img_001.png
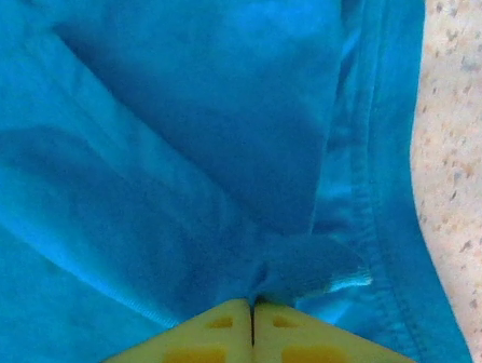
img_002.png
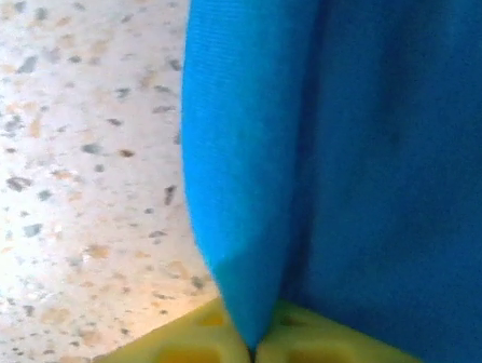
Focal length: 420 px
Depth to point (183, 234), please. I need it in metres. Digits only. 0.089
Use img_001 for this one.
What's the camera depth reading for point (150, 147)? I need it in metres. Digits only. 0.165
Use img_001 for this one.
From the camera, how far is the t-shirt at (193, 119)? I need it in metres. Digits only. 0.168
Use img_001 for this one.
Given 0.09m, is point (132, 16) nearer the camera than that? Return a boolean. false
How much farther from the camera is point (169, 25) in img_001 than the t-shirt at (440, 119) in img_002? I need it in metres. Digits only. 0.086
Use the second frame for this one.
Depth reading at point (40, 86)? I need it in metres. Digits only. 0.080
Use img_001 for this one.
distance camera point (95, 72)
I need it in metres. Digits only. 0.176
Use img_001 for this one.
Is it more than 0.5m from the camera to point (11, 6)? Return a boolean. false
